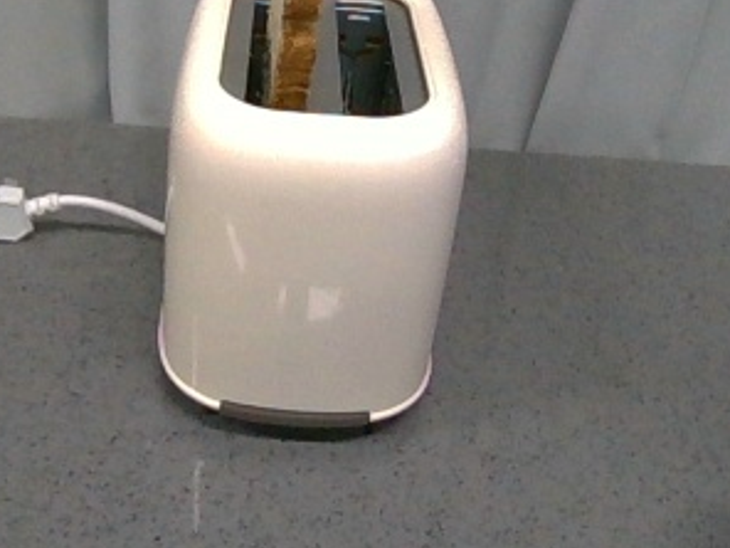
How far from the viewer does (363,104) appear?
54.0 cm

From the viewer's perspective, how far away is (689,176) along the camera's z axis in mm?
751

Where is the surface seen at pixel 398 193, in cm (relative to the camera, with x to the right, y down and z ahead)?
(1.3, -3.3, 40.7)

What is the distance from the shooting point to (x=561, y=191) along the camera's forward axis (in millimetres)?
709

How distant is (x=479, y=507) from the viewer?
46.6cm

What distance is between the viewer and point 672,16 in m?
0.682

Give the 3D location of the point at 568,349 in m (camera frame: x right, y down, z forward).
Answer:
(0.112, 0.041, 0.569)

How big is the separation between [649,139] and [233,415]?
0.417 m

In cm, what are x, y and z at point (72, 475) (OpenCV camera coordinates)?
(-13.5, 9.3, 44.6)

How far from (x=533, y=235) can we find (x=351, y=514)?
0.273 metres

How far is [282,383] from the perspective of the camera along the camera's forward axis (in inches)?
18.03

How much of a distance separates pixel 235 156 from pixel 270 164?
0.015 metres

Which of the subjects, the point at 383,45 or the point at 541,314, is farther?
the point at 541,314

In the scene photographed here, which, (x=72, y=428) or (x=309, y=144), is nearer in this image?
(x=309, y=144)

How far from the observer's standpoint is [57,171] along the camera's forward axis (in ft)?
2.138

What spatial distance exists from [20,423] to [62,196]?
206 millimetres

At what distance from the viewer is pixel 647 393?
1.794 ft

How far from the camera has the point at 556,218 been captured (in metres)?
0.681

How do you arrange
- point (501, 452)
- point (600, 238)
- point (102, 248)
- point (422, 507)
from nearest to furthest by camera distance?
point (422, 507), point (501, 452), point (102, 248), point (600, 238)

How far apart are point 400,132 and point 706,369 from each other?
264mm

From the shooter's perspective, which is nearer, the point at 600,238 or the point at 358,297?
the point at 358,297

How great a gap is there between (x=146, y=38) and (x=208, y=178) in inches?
12.47

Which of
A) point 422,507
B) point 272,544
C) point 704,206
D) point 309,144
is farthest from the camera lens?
point 704,206
